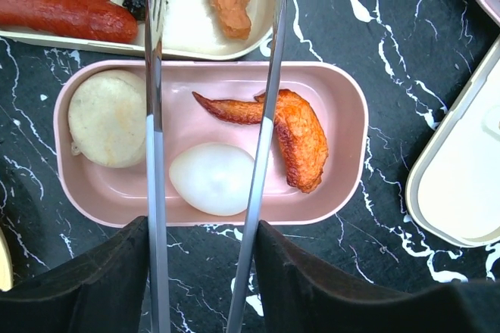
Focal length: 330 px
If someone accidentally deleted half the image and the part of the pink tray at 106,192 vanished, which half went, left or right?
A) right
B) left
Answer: B) left
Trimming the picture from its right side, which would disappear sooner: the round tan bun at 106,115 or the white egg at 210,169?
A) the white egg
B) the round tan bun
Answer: A) the white egg
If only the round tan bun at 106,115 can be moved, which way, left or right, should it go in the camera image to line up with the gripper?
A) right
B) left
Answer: A) right
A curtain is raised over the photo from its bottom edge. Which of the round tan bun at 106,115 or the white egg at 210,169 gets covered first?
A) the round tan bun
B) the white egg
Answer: B) the white egg
